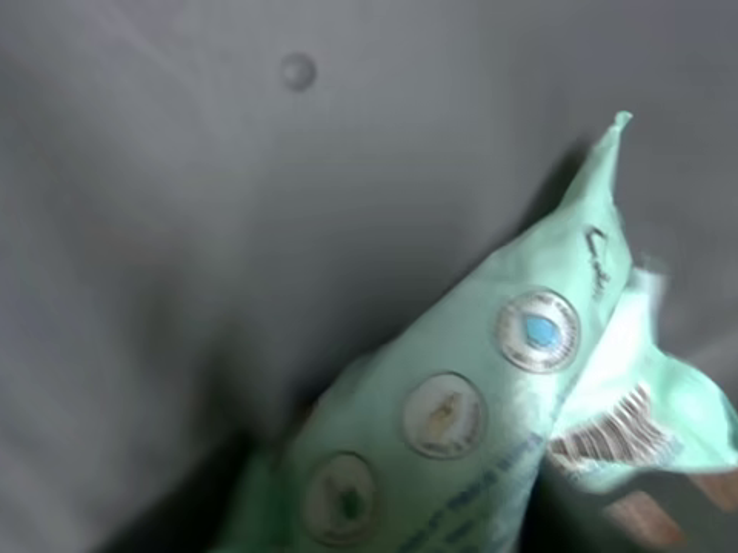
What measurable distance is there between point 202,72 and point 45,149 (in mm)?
31

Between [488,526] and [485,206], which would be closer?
[488,526]

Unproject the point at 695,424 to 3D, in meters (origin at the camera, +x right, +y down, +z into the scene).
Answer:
(0.066, 0.030, 0.098)

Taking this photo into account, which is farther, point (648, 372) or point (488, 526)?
point (648, 372)

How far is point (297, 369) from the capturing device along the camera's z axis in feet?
0.357

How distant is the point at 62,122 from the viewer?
0.295ft

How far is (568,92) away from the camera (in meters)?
0.102

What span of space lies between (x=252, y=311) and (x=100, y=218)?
0.110ft

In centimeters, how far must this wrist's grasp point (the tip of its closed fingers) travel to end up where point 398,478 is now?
2.3

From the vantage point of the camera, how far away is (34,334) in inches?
3.94

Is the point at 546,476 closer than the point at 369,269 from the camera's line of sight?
Yes

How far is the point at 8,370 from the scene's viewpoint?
10.2 centimetres

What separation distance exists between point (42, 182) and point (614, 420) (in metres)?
0.116

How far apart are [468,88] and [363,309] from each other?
0.050 metres

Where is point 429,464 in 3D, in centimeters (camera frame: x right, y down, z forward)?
(0.9, 2.7, 7.2)

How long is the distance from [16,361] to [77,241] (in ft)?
0.095

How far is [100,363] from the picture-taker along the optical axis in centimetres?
10.3

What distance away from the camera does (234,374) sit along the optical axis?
10.7 cm

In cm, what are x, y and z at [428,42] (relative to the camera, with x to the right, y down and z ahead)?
(1.1, -4.5, 9.5)

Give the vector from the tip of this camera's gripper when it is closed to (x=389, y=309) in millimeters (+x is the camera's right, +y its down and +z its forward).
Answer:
(3, -27, 13)

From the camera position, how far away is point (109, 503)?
11.3 centimetres

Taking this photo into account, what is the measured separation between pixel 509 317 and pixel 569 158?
0.149 feet

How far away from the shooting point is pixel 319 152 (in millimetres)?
98

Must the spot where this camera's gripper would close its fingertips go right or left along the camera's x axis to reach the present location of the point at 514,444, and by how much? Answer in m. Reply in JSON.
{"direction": "right", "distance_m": 0.020}

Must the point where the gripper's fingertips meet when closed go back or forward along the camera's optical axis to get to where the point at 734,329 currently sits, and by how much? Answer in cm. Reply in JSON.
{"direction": "forward", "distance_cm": 2.9}
